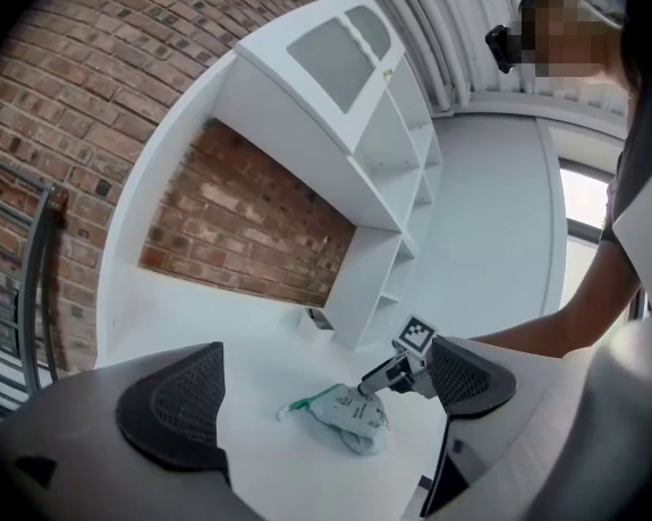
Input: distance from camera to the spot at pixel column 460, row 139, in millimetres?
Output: 948 mm
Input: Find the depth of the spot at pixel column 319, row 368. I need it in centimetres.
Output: 42.0 cm
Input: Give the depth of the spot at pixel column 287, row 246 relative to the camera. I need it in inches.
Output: 26.5 in
